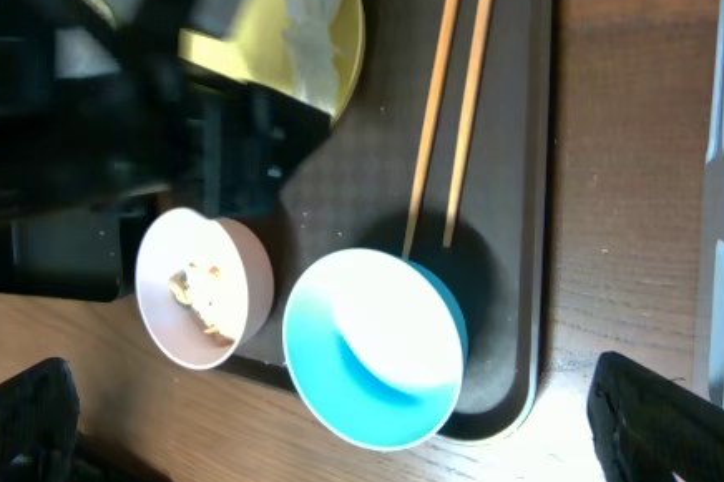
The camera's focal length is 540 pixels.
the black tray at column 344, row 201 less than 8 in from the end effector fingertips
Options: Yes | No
No
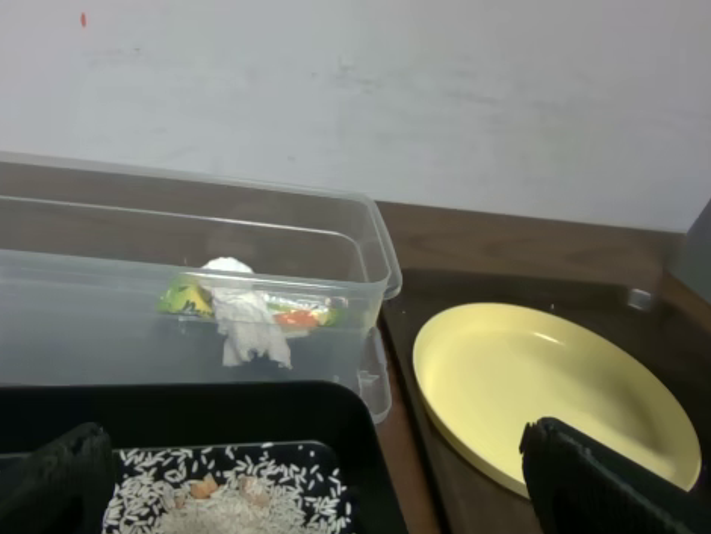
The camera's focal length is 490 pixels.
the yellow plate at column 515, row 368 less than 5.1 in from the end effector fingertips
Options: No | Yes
No
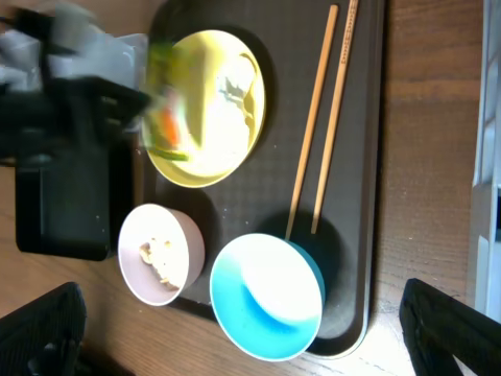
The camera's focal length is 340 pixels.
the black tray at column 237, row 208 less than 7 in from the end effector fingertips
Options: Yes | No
No
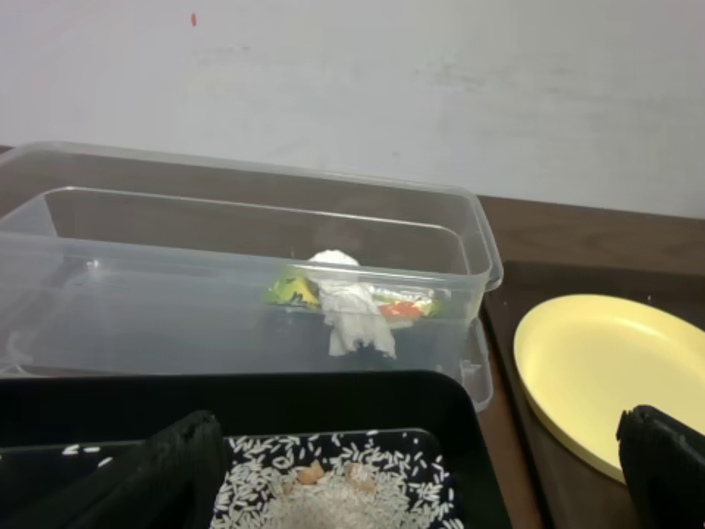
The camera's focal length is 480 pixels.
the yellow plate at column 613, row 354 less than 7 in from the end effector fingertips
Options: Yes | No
No
